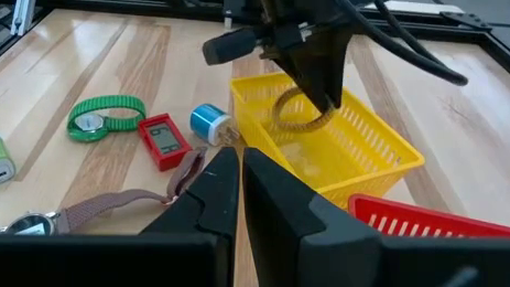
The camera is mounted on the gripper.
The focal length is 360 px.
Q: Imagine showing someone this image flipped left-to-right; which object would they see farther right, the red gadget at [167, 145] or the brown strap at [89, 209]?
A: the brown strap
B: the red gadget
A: A
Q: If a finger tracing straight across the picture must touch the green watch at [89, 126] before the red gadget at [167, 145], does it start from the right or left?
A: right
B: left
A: B
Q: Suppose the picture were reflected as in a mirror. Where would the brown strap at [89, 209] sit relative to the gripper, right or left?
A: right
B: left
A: A
